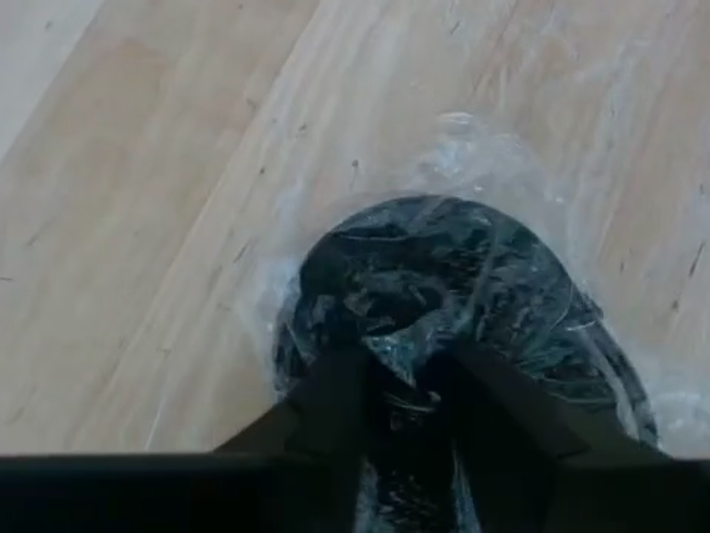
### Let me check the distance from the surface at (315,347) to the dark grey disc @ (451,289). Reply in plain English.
About 0.030 meters.

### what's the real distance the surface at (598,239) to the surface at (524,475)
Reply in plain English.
They're about 0.068 meters apart.

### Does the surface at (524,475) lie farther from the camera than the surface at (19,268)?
no

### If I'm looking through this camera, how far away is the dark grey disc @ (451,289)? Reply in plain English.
0.098 meters or so.

